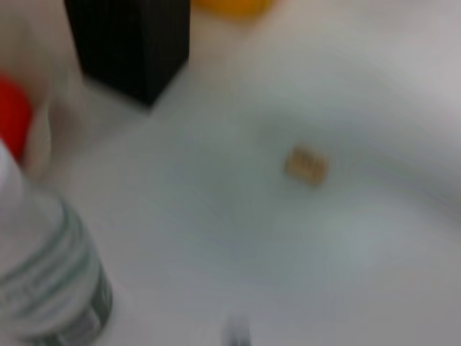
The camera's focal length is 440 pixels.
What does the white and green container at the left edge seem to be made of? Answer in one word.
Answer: Plastic
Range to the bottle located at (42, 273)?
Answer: 198 mm
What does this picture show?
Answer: A blurry view of a pale surface with a small tan block-like object, a white and green container at the left, a black box-shaped object, and partly visible red and yellow-orange items.
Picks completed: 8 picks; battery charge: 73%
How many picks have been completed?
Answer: 8 picks have been completed.
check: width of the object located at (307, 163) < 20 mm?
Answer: no
